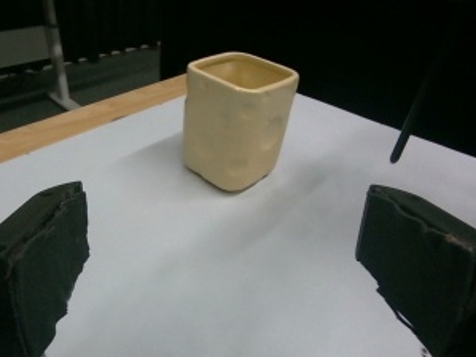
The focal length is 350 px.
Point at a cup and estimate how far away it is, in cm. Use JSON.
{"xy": [225, 152], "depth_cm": 31.7}
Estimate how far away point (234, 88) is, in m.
0.280
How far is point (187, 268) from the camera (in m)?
0.272
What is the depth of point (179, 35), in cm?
136.3
